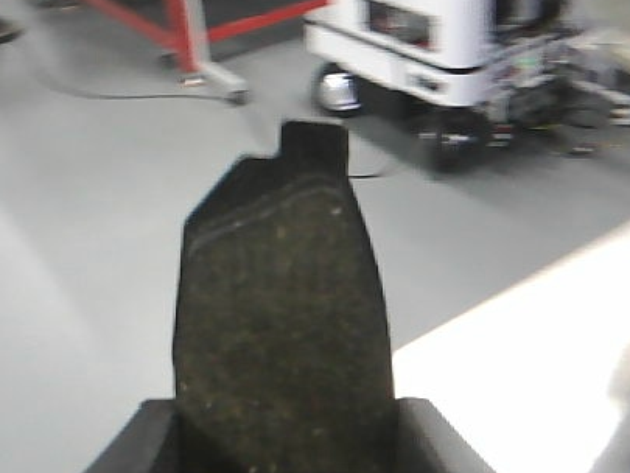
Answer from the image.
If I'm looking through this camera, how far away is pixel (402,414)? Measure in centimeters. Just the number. 11.5
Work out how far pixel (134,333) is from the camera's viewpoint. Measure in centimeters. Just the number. 175.6
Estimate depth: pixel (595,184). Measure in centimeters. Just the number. 216.4
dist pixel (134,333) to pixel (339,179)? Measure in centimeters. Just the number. 170.9
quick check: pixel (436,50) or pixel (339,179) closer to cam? pixel (339,179)
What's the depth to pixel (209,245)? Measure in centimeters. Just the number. 11.5
